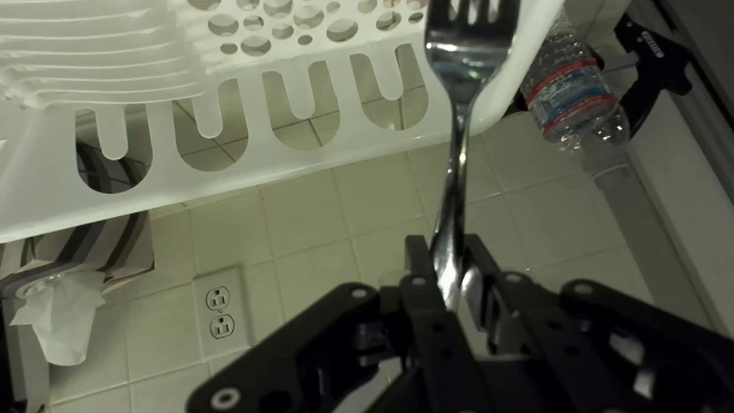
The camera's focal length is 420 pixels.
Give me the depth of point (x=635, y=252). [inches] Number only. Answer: 23.0
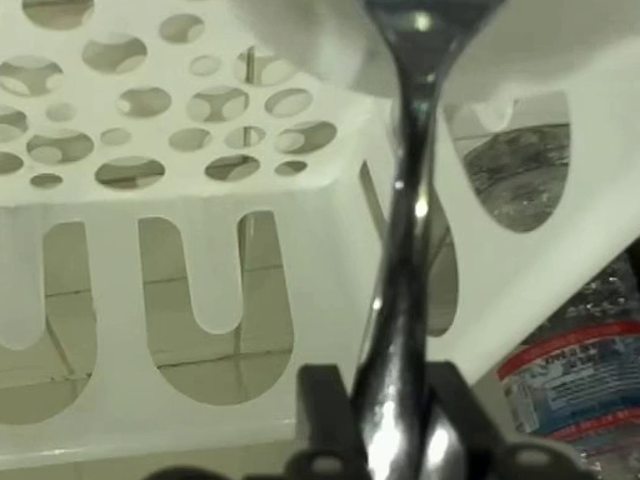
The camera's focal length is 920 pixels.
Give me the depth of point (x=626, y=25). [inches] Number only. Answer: 6.9
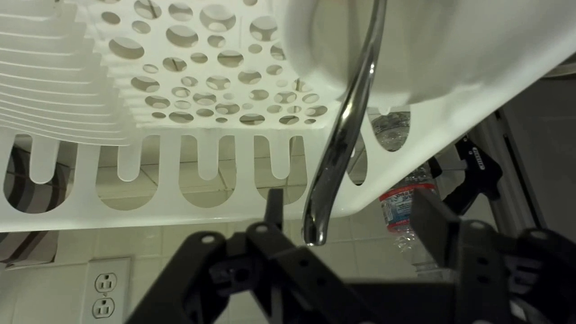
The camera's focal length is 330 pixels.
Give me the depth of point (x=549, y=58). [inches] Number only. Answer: 4.8
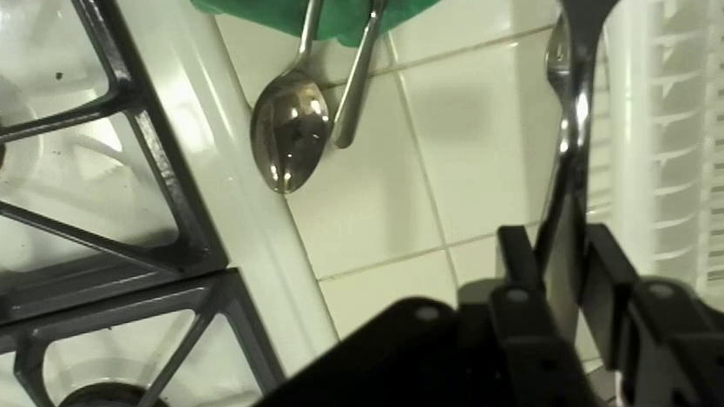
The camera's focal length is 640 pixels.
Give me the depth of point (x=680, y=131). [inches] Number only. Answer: 9.3
